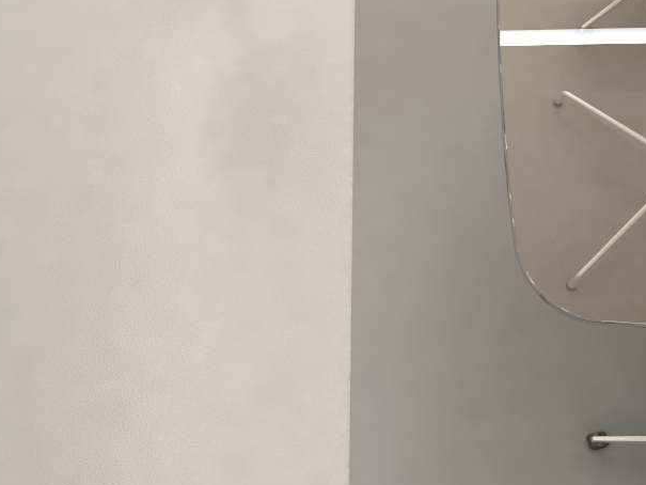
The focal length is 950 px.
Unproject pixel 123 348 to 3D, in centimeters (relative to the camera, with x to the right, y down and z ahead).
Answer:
(-64, 34, 298)

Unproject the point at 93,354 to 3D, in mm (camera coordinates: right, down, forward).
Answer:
(-734, 357, 2974)

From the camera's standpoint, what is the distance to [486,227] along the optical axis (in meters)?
3.09

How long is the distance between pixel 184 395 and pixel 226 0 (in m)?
1.47

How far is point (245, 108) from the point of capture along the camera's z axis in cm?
330

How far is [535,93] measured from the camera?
8.03 feet

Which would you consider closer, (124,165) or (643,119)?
(643,119)

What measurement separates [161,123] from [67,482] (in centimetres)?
126

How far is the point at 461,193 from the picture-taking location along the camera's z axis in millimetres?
3140

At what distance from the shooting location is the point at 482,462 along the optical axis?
2812 millimetres

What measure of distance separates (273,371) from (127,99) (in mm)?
1124

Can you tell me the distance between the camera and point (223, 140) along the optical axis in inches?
128

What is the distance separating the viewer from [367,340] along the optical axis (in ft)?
9.72

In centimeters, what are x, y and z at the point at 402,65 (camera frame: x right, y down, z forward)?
(27, -61, 333)

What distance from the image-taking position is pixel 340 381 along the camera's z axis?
292 centimetres

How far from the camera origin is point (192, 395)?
9.56 ft

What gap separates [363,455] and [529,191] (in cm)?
97

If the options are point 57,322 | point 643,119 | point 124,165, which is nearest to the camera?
point 643,119

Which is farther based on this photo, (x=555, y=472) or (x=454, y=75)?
(x=454, y=75)

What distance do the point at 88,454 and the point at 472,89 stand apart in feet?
5.74

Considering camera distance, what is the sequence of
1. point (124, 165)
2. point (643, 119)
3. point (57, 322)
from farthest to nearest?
point (124, 165) → point (57, 322) → point (643, 119)

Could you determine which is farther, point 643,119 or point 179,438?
point 179,438

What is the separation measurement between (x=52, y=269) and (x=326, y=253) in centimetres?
91
